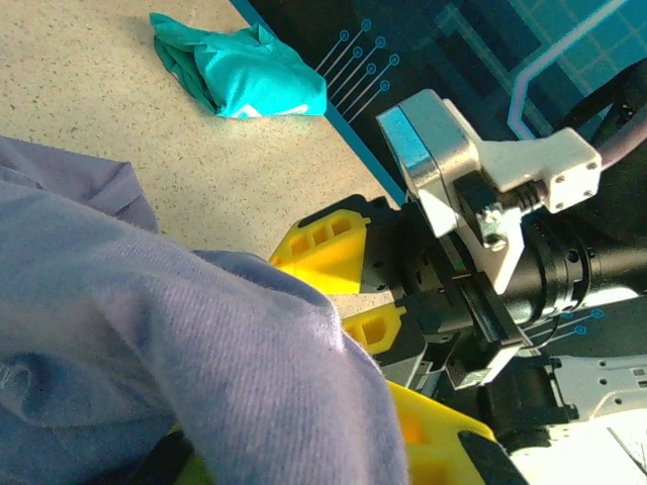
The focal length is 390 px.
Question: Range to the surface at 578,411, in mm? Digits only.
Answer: 356

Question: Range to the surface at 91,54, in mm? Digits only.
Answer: 424

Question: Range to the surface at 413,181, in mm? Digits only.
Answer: 127

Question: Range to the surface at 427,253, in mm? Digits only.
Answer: 180

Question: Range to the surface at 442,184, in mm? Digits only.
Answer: 128

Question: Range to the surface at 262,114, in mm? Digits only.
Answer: 538

